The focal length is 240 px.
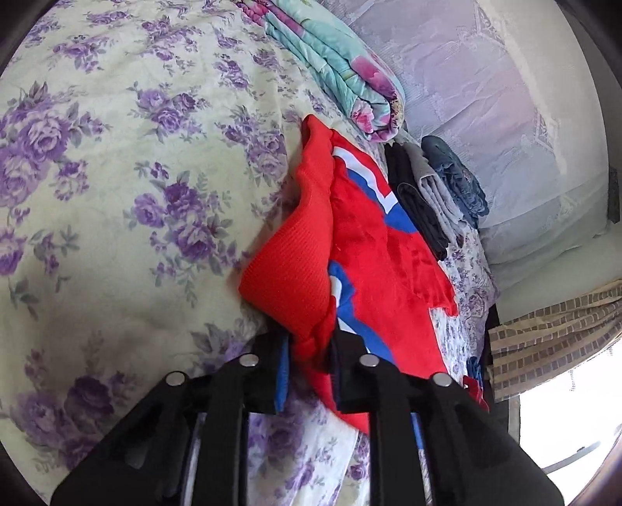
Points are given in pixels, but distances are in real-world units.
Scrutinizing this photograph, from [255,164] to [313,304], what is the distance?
104 mm

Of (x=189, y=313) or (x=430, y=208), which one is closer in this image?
(x=189, y=313)

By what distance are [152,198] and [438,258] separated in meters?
0.615

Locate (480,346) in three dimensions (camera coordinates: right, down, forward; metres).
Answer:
(0.776, 0.406, 0.806)

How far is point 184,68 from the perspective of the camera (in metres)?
0.122

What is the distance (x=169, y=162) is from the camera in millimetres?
100

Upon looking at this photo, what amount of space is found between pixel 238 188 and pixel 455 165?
1.554ft

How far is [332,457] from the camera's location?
106mm

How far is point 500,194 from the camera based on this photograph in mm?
683

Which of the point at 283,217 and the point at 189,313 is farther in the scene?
the point at 283,217

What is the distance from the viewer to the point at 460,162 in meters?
0.506

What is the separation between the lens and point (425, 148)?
49.7 centimetres

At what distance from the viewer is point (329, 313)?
0.103m

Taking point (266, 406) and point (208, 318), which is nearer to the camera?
point (266, 406)

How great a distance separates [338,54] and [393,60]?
41.2 centimetres

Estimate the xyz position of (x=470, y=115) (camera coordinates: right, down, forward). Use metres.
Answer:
(0.567, -0.491, 0.578)

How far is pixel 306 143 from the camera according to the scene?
0.214 meters

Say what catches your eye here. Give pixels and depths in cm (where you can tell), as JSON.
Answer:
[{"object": "red pants", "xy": [365, 241]}, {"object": "teal floral quilt", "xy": [342, 65], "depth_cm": 32.6}]
